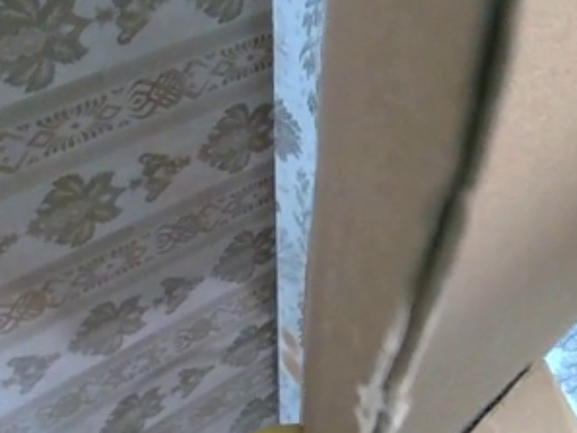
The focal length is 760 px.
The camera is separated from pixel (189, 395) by 0.785 metres.
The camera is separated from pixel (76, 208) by 0.540 metres.
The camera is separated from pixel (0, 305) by 0.553 metres.
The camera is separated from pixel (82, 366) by 0.653 metres.
